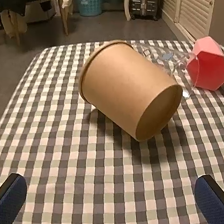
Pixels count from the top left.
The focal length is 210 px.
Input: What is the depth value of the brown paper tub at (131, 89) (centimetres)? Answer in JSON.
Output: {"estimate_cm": 19.1}
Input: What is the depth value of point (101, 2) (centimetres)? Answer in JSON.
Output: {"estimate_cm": 224.5}
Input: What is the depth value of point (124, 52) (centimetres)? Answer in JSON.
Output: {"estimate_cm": 21.5}
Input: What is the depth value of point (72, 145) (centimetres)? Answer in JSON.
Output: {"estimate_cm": 22.6}
